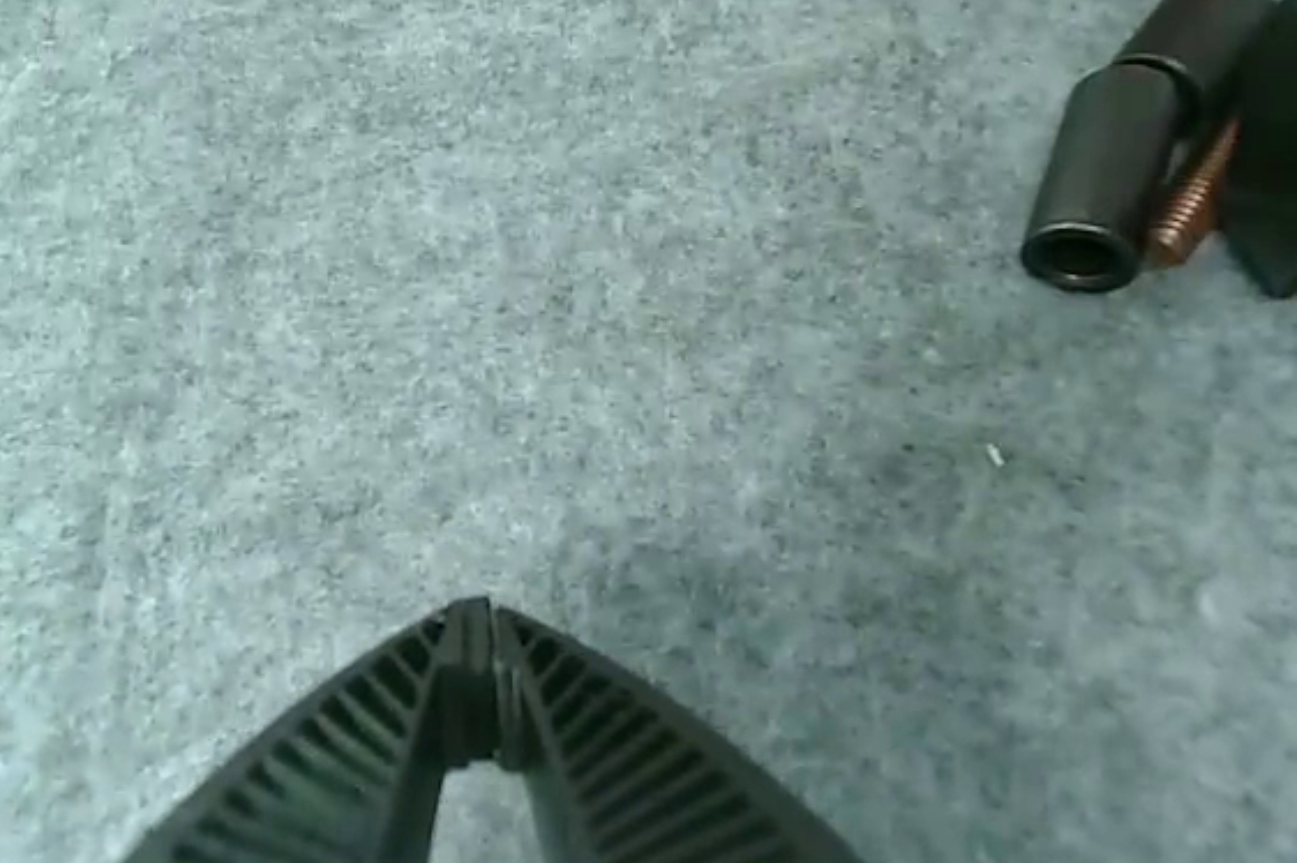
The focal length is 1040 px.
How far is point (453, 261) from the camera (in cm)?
19.1
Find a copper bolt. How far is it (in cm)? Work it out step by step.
Location: (1187, 220)
Edge pixels: (1163, 264), (1239, 131)
Size in pixels = √((1239 - 1163)² + (264 - 131)²) = 153 px
Physical size ≈ 2.6 cm
Depth = focal length · physical size / size in pixels = 1040 · 2.6 / 153 = 17.7 cm
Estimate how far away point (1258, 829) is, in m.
0.147
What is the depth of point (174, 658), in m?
0.170
